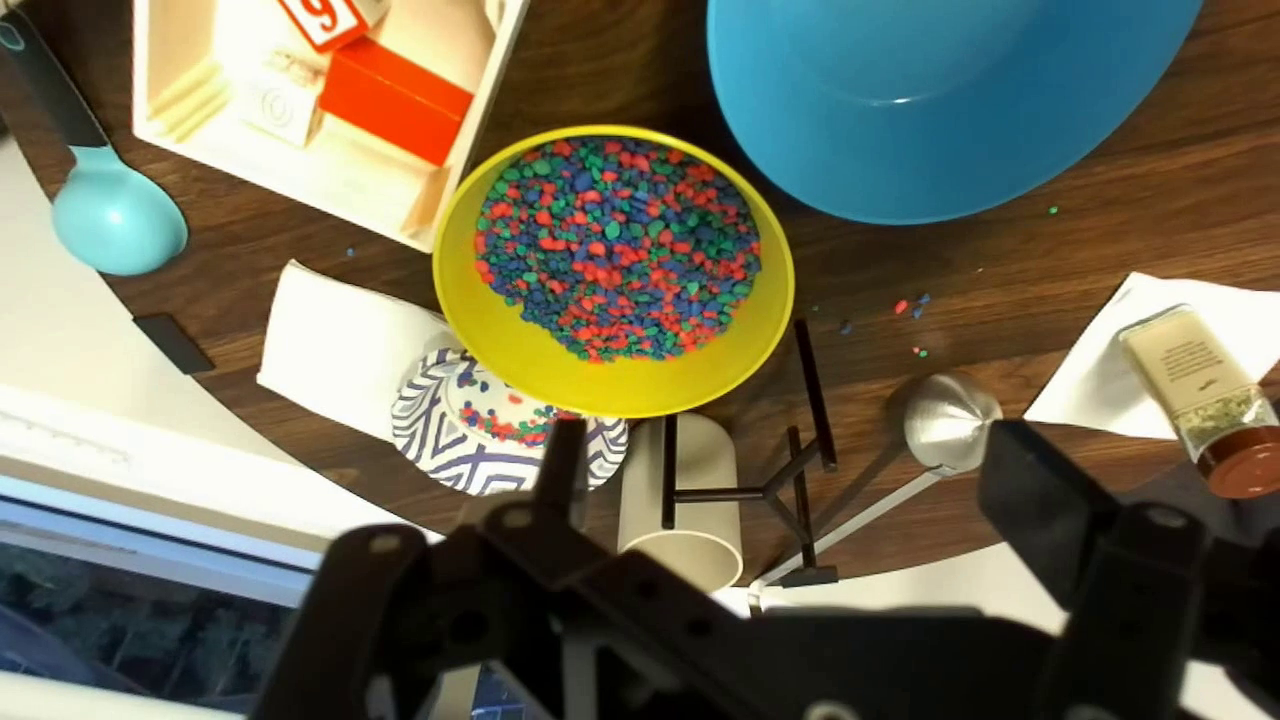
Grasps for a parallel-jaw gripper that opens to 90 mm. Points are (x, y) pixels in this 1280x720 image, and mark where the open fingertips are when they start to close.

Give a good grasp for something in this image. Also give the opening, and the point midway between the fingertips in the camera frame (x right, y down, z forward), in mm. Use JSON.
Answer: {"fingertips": [[793, 418], [843, 405]], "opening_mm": 29, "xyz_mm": [99, 28, 421]}

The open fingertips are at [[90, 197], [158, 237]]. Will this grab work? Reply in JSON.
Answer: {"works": false, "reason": "too_narrow"}

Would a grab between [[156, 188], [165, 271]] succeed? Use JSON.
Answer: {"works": false, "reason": "slips"}

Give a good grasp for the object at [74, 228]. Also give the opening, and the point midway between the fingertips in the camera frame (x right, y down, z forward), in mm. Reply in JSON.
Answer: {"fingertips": [[47, 167], [193, 264]], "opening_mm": 80, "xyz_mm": [-290, -80, 409]}

